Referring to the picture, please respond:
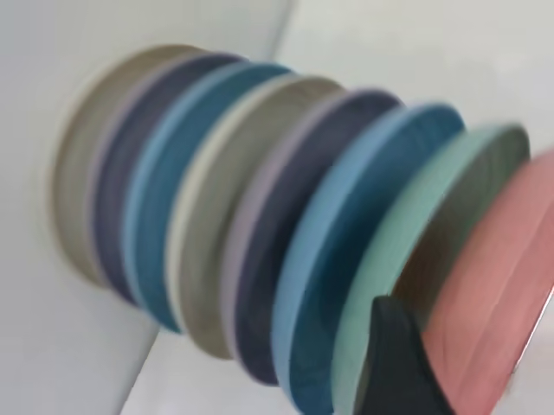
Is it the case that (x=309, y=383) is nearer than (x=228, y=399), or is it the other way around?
(x=309, y=383)

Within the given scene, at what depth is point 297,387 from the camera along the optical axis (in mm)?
241

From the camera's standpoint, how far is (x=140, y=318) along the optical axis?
48.0 cm

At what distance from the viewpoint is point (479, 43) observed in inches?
16.41

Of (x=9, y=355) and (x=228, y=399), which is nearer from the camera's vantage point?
(x=9, y=355)

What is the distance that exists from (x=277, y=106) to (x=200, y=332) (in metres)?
0.124

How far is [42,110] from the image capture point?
33.8cm

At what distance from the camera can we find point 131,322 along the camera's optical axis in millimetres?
473

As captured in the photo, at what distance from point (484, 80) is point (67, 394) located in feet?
1.379

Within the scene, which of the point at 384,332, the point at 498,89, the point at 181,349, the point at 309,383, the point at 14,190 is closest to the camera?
the point at 384,332

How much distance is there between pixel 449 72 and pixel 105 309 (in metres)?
0.340

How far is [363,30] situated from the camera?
0.461 metres

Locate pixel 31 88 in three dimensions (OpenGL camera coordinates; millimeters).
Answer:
(-154, 77, -329)

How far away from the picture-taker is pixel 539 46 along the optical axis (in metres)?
0.397

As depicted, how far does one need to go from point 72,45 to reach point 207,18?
11.9 cm

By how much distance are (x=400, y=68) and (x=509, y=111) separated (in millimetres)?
94

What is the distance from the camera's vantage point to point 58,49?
33.4 cm

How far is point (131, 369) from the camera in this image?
1.630 ft

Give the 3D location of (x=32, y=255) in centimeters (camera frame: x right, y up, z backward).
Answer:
(-17.3, -2.9, -37.0)

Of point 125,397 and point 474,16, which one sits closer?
point 474,16

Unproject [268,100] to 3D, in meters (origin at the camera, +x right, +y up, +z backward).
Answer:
(-0.007, 0.057, -0.267)

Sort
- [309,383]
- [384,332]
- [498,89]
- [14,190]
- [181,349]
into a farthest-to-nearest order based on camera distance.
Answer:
1. [181,349]
2. [498,89]
3. [14,190]
4. [309,383]
5. [384,332]

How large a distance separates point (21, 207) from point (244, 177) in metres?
0.178
